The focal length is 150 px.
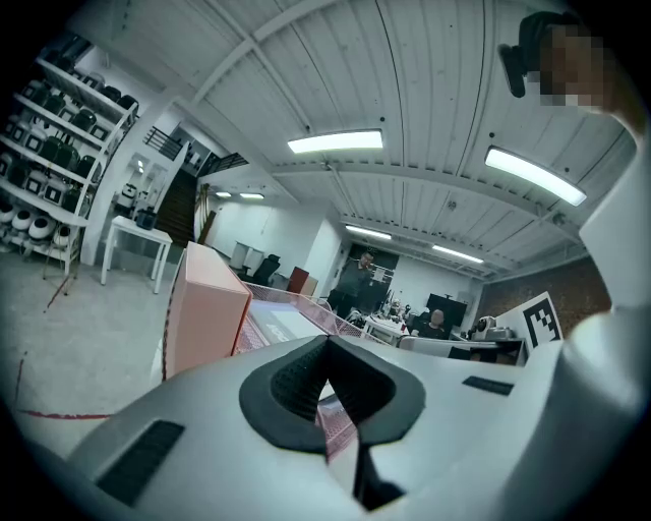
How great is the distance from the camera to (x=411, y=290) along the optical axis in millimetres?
4292

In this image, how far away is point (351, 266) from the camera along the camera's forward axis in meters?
2.461

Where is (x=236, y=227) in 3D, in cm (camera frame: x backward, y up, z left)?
(-464.6, 109.1, 301.4)

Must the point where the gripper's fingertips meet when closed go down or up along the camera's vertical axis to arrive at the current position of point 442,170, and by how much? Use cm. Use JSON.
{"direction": "up", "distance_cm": 122.7}

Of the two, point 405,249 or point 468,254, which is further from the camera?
point 405,249

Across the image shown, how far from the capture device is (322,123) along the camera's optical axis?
5.269 ft

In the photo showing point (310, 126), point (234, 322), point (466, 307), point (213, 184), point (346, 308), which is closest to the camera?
point (234, 322)

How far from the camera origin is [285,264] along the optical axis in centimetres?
369.3

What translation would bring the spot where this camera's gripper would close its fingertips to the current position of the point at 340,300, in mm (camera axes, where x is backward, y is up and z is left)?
(-2199, -574, -200)

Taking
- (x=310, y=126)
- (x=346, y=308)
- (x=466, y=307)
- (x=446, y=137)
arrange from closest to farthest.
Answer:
(x=446, y=137) → (x=310, y=126) → (x=346, y=308) → (x=466, y=307)

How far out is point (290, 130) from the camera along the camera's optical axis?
73.47 inches

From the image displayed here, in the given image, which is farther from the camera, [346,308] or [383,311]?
[383,311]

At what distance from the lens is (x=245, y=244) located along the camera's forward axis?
4335mm

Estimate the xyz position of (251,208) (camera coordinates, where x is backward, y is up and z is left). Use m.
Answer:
(-4.601, 1.706, 2.456)

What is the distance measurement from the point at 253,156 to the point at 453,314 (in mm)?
6408

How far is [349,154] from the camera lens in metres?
2.012

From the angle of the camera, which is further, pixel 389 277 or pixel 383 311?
pixel 389 277

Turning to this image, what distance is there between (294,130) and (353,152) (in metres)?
0.936

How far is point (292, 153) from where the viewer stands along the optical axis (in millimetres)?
2389

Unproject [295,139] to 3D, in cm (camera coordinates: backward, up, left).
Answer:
(-157.2, 146.6, 38.0)

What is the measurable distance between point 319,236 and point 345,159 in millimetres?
1906

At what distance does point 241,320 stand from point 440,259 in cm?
526.4

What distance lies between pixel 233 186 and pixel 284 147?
3115 mm

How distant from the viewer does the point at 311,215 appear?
377.1 cm

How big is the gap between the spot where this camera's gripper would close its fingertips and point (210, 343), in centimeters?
11.8

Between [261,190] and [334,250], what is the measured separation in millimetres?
2904

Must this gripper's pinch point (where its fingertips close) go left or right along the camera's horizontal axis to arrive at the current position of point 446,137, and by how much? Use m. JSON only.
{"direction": "right", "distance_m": 1.271}
